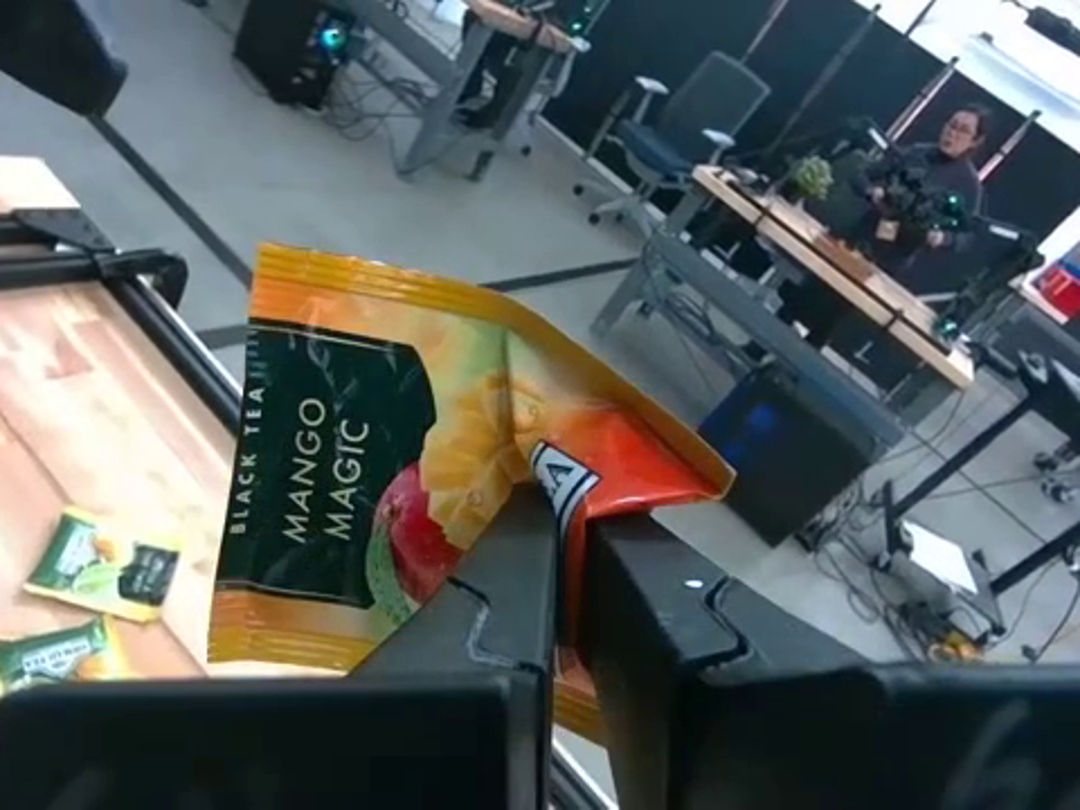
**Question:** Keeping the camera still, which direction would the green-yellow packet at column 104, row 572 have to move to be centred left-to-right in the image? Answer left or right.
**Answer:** Right

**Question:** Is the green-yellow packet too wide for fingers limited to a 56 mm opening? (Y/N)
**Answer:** Y

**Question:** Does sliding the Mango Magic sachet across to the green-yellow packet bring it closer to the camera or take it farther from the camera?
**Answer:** Farther

